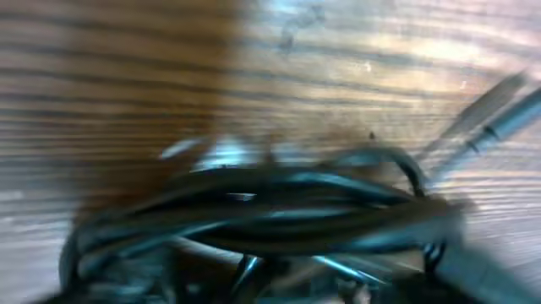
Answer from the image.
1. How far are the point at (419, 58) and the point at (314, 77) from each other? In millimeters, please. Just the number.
37
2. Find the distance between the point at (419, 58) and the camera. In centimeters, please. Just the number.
8.9
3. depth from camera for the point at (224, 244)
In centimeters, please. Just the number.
8.7
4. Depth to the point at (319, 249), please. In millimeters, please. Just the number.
87
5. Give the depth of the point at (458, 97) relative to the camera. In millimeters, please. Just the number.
100
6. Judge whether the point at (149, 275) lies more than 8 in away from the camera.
No
